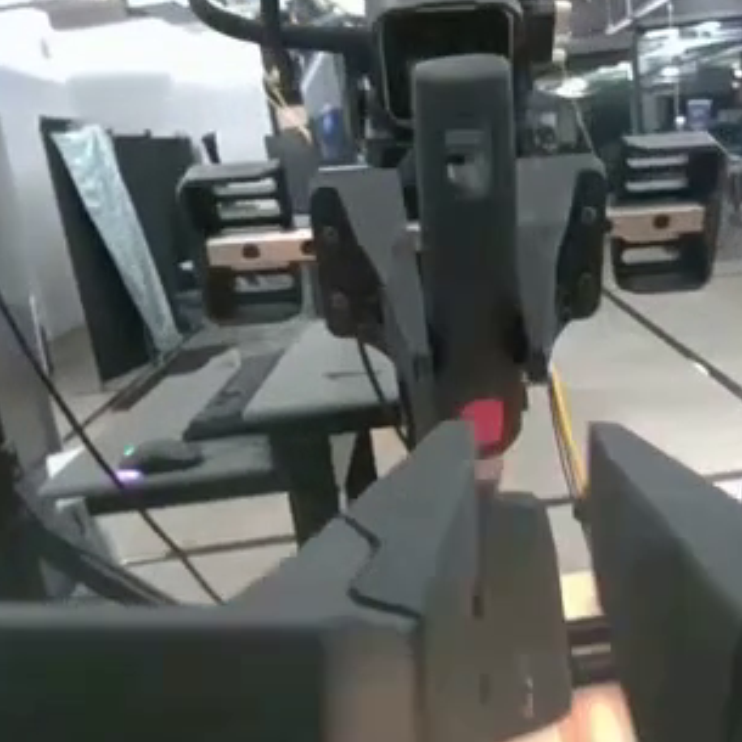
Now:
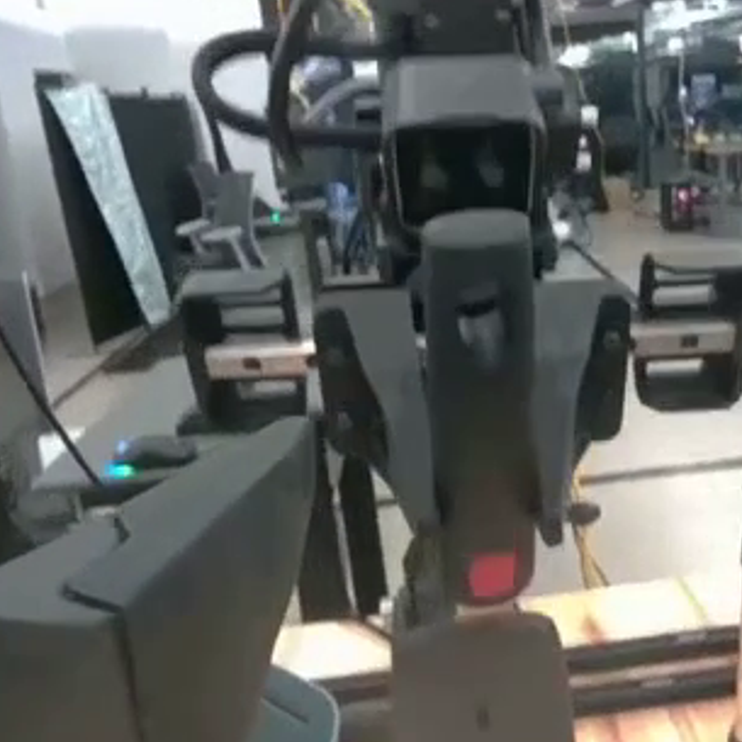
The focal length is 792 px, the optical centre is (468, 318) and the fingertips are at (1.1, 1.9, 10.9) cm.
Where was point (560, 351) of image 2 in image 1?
[541, 221]
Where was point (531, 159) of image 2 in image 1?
[510, 37]
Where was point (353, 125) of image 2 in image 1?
[342, 30]
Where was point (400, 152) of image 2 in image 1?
[386, 40]
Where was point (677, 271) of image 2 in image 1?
[649, 153]
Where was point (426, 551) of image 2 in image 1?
[422, 390]
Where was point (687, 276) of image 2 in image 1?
[659, 160]
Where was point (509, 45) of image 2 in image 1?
out of view
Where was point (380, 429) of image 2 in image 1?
[374, 299]
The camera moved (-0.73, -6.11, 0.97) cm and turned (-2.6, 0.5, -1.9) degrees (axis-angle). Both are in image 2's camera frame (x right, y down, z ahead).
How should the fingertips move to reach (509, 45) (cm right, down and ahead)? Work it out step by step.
Match in image 1: out of view, so can't triangulate
Depth ~ 28.5 cm
Right of the camera = (x - centre x) * depth / focal length = (509 - 468) * 28.5 / 792 = 1.5 cm
Down from the camera = (y - centre y) * depth / focal length = (45 - 318) * 28.5 / 792 = -9.8 cm
From the fingertips = (right, down, depth) - fingertips = (1.5, -9.8, 28.5) - (1.1, 1.9, 10.9) = (0.4, -11.7, 17.6) cm
Would the fingertips close on that exact spot? no
